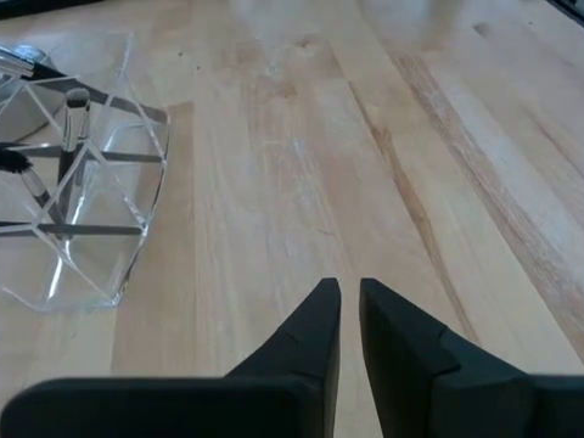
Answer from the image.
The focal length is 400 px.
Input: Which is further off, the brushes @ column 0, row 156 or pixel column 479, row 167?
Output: Pixel column 479, row 167.
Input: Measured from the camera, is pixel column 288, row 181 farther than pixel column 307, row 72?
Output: No.
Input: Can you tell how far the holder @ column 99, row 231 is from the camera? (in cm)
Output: 25.4 cm.
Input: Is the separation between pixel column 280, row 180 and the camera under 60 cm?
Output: Yes.
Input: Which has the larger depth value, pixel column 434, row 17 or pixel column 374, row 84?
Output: Pixel column 434, row 17.
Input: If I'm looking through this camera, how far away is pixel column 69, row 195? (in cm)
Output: 22.4 cm.
